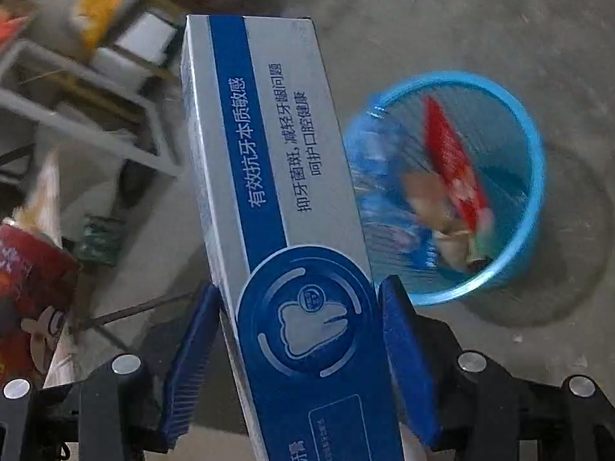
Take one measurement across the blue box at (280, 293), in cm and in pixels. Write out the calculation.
Real size ≈ 4.4 cm
Opposite edges: (225, 305), (369, 274)
Size in the image = √((369 - 225)² + (305 - 274)²) = 147 px
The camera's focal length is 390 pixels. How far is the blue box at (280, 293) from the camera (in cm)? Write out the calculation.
Depth = focal length × real size / size in the image = 390 × 4.4 / 147 = 11.7 cm
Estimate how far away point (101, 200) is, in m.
1.580
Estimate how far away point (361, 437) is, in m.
0.106
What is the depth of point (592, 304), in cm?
38.0
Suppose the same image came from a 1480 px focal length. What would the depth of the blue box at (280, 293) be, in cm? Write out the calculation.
Depth = focal length × real size / size in the image = 1480 × 4.4 / 147 = 44.3 cm
